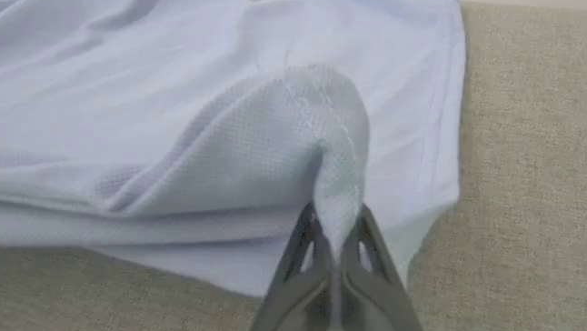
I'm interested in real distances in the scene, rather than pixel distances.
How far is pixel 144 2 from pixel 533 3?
0.397 meters

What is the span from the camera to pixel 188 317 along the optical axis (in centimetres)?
18.9

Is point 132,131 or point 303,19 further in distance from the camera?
point 303,19

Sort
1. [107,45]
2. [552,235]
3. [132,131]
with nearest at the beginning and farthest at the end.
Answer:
[552,235]
[132,131]
[107,45]

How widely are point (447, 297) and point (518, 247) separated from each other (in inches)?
1.60

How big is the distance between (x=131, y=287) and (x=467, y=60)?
0.765 ft

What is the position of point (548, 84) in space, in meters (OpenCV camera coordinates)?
(0.155, -0.050, 0.258)

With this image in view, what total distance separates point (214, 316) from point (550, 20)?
1.032 ft

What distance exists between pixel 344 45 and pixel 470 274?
174 millimetres

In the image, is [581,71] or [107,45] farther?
[107,45]

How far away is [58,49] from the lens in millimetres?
321

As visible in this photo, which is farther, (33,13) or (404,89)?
(33,13)

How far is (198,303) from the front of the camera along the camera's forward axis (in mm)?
192

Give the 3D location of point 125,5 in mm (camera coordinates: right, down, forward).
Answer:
(-127, -122, 352)

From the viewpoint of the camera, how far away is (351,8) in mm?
338

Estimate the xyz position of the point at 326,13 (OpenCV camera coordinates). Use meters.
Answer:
(0.025, -0.113, 0.331)

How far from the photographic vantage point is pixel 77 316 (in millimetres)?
197

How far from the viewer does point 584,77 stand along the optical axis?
0.261m

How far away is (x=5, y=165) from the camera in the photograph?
0.723 feet

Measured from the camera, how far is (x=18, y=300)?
206 mm

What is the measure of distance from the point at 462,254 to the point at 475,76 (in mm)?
130

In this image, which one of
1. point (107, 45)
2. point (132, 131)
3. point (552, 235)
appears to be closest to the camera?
point (552, 235)

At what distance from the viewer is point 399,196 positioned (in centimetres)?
19.9
